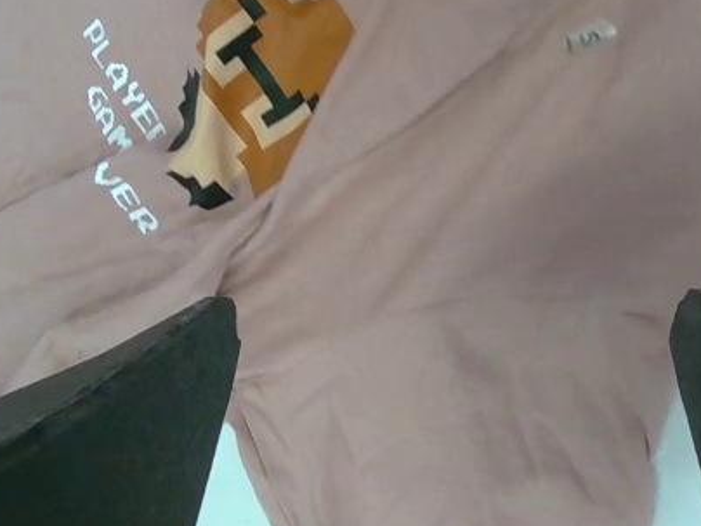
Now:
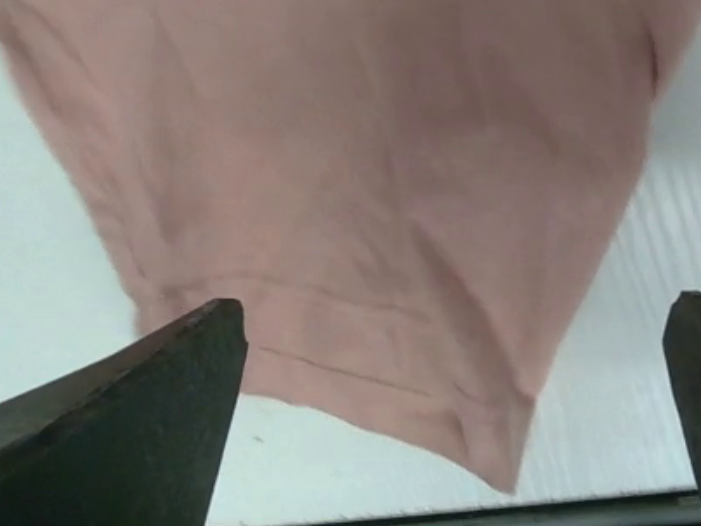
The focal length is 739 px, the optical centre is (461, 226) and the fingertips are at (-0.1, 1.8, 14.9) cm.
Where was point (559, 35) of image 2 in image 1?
[580, 417]
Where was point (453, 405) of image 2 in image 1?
out of view
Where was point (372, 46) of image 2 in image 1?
[464, 428]
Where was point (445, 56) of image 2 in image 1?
[509, 432]
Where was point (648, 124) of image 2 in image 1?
[651, 477]
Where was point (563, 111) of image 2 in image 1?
[589, 466]
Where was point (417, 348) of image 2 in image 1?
out of view
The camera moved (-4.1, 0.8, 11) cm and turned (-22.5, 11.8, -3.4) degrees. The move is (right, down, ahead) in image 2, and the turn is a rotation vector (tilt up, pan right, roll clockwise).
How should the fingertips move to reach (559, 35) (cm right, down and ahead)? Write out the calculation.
In image 1: (580, 417)
Lens distortion: small
Corrected for the turn = (580, 417) rotated by (22.5, -11.8, 3.4) degrees = (421, 123)
Disparity in x = 421 - 559 = -138 px
Pixels from centre = 421 - 461 = -40 px
Depth = (focal length × move right - pixels from centre × move ahead) / disparity = (739 × (-4.1) - (-40) × 11) / (-138) = (-3029.9 - (-440)) / (-138) = -2589.9 / (-138) = 18.8 cm
Right of the camera = (x - centre x) × depth / focal length = (559 - 461) × 18.8 / 739 = 2.5 cm
Down from the camera = (y - centre y) × depth / focal length = (35 - 226) × 18.8 / 739 = -4.9 cm
Offset = (right, down, depth) - fingertips = (2.5, -4.9, 18.8) - (-0.1, 1.8, 14.9) = (2.6, -6.7, 3.9) cm
Is that point where the fingertips would close? no
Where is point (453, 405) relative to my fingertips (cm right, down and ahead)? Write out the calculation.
In image 1: out of view, so can't triangulate
Depth by eye ≈ 24.0 cm
Right of the camera = (x - centre x) × depth / focal length = (453 - 461) × 24.0 / 739 = -0.3 cm
Down from the camera = (y - centre y) × depth / focal length = (405 - 226) × 24.0 / 739 = 5.8 cm
Offset = (right, down, depth) - fingertips = (-0.3, 5.8, 24.0) - (-0.1, 1.8, 14.9) = (-0.2, 4.0, 9.1) cm
Is that point where the fingertips would close? no
